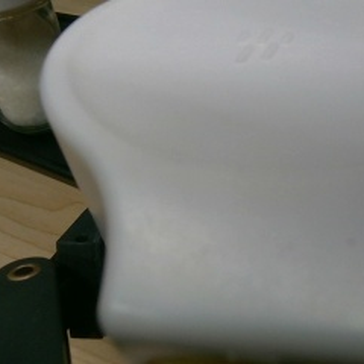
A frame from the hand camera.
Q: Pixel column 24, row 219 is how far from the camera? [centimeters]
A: 16.5
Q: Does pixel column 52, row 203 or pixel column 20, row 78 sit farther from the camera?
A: pixel column 20, row 78
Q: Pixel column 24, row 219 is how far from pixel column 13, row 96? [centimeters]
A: 8.2
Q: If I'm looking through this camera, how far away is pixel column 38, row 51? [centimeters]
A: 19.7
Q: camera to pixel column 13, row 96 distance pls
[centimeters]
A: 20.3
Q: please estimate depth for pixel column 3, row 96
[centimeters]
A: 20.4
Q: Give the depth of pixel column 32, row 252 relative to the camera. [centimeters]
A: 15.2
